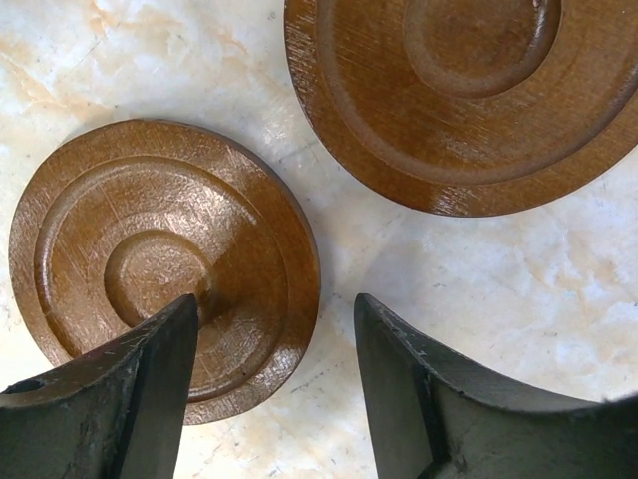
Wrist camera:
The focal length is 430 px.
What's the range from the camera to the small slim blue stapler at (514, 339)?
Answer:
I can't find the small slim blue stapler in this picture.
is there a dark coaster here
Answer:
Yes.
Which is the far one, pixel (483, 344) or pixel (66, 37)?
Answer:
It's pixel (483, 344).
